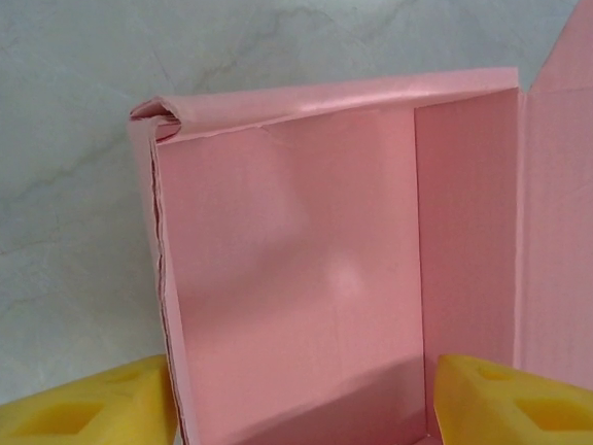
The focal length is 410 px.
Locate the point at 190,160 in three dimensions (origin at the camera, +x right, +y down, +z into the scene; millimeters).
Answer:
(-32, -19, 123)

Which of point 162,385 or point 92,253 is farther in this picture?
point 92,253

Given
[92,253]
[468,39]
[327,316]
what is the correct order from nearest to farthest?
[92,253] → [327,316] → [468,39]

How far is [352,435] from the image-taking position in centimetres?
15.8

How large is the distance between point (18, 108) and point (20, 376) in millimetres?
78

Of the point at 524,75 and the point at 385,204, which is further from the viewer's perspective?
the point at 524,75

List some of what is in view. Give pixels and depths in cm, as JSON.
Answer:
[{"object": "box", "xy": [300, 275], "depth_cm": 14.6}]

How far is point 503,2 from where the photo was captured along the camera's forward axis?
21.5 centimetres

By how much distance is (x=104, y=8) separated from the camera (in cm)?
13.1

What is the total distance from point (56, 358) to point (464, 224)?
0.141 m

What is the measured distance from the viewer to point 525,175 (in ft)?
0.400

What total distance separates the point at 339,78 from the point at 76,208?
0.363 feet

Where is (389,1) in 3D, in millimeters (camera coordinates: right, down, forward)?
(42, -100, 181)

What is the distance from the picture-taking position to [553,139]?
0.115 meters

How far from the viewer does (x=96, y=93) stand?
0.129 meters

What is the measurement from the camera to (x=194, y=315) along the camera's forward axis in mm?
126

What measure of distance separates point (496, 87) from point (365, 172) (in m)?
0.055

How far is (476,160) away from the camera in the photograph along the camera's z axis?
13.4cm
